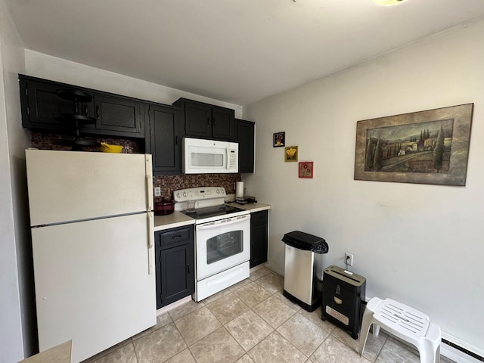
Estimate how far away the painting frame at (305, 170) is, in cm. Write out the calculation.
Edges: (305, 161), (305, 178)
Actual size ≈ 21.5 cm
Size in pixels = 178 − 161 = 17 px
Focal length ≈ 190 px
Distance = focal length × actual size ÷ size in pixels = 190 × 21.5 ÷ 17 = 240.3 cm
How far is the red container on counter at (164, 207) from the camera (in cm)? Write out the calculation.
Edges: (153, 206), (174, 206)
Actual size ≈ 24.4 cm
Size in pixels = 174 − 153 = 21 px
Distance = focal length × actual size ÷ size in pixels = 190 × 24.4 ÷ 21 = 220.8 cm
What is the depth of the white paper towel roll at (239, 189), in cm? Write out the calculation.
Edges: (239, 181), (239, 198)
Actual size ≈ 27.5 cm
Size in pixels = 198 − 181 = 17 px
Distance = focal length × actual size ÷ size in pixels = 190 × 27.5 ÷ 17 = 307.4 cm
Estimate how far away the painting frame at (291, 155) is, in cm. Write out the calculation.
Edges: (291, 146), (291, 162)
Actual size ≈ 21.1 cm
Size in pixels = 162 − 146 = 16 px
Distance = focal length × actual size ÷ size in pixels = 190 × 21.1 ÷ 16 = 250.6 cm
